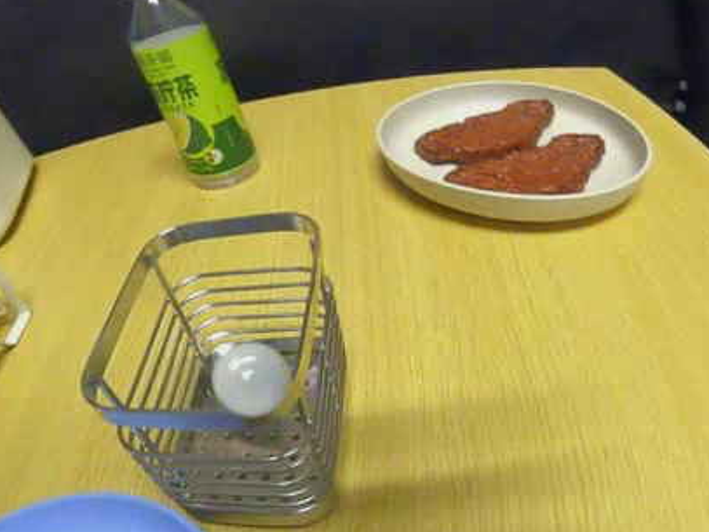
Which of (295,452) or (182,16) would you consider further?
(182,16)

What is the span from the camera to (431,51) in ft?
2.197

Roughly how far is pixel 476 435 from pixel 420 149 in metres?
0.262

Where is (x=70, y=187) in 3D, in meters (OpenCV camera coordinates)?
(-0.287, -0.104, 0.540)

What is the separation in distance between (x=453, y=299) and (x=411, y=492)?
0.128 meters

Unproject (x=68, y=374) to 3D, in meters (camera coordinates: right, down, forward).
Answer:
(-0.171, 0.072, 0.307)

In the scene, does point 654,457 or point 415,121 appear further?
point 415,121

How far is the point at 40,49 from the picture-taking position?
0.594 meters

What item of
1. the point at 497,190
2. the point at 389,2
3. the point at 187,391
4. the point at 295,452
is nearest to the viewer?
the point at 295,452

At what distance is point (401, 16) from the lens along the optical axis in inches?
25.07

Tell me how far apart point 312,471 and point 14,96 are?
697 mm

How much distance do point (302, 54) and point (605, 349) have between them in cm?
54.4

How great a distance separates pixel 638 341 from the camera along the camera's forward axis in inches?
10.46

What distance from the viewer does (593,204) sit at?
1.101 feet

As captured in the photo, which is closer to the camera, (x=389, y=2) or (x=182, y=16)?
(x=182, y=16)

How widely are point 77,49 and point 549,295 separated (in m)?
0.621

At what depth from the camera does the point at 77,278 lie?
397mm

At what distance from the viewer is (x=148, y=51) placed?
37.2 centimetres

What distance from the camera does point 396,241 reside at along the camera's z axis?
14.19 inches

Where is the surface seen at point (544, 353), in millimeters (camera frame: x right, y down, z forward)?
(95, 44, 269)

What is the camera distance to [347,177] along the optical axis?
43.7 centimetres

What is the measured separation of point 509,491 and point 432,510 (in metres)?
0.033

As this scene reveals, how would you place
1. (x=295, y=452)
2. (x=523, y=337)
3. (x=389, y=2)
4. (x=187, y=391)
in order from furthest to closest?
1. (x=389, y=2)
2. (x=523, y=337)
3. (x=187, y=391)
4. (x=295, y=452)
